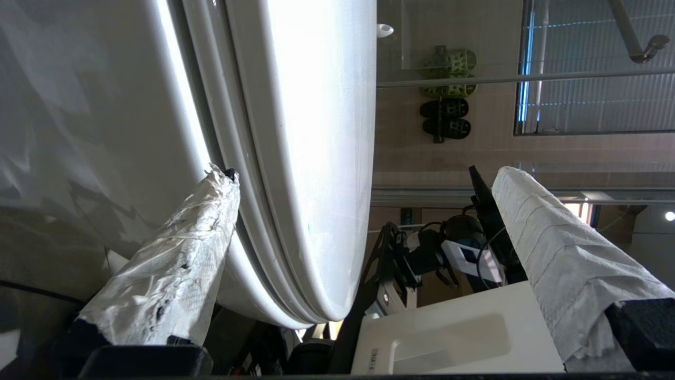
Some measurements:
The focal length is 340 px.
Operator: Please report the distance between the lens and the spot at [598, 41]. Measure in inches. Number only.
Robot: 55
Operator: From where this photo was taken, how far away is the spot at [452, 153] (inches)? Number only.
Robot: 63
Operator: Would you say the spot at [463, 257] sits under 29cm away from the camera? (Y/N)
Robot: N
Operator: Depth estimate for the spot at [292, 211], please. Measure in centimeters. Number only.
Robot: 18
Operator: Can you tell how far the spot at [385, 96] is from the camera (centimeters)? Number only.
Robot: 162
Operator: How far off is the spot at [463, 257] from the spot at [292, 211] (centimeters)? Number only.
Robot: 57
